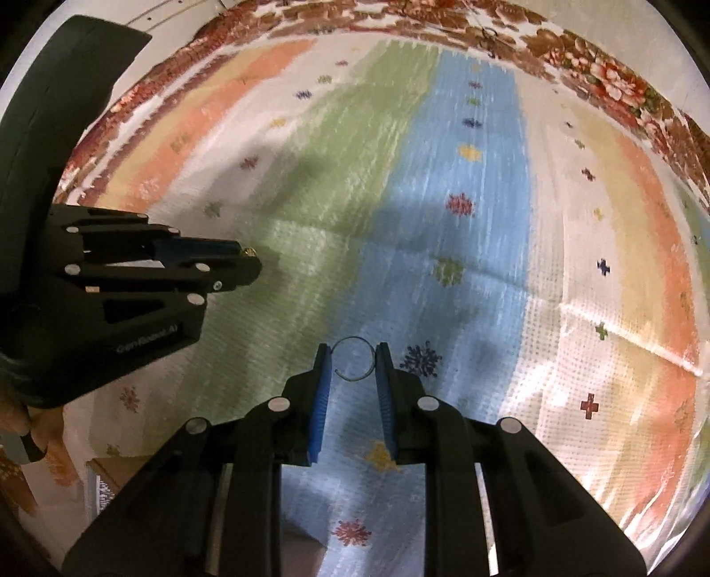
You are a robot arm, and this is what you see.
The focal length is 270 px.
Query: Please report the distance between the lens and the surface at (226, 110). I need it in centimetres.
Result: 26.8 centimetres.
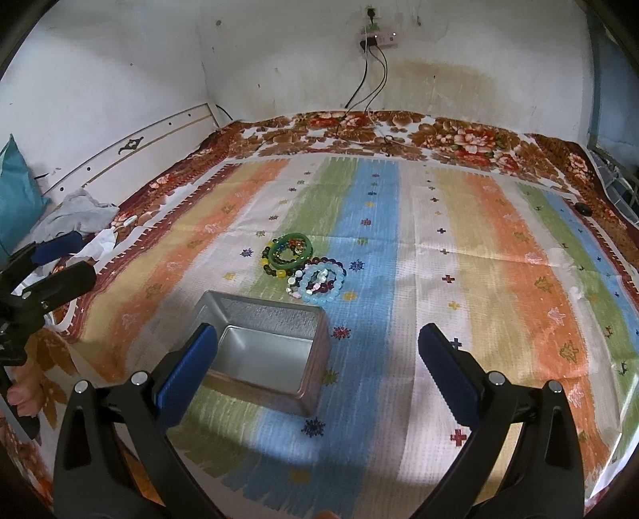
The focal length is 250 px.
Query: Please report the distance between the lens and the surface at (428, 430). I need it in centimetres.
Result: 17.6 centimetres.
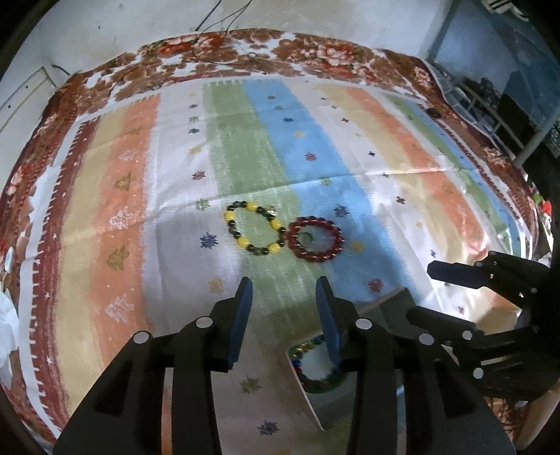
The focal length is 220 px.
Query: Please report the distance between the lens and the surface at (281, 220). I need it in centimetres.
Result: 29.2 centimetres.
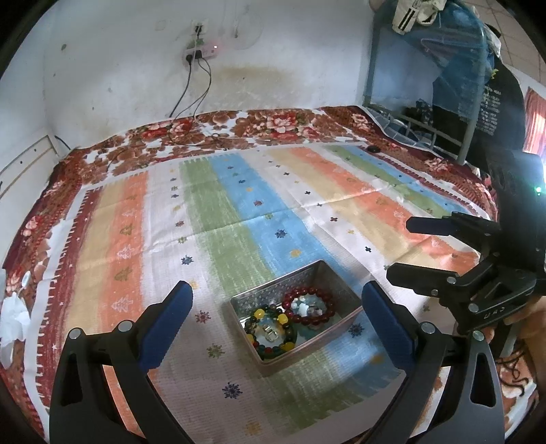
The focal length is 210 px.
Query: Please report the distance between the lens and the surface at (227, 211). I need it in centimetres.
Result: 47.5 centimetres.
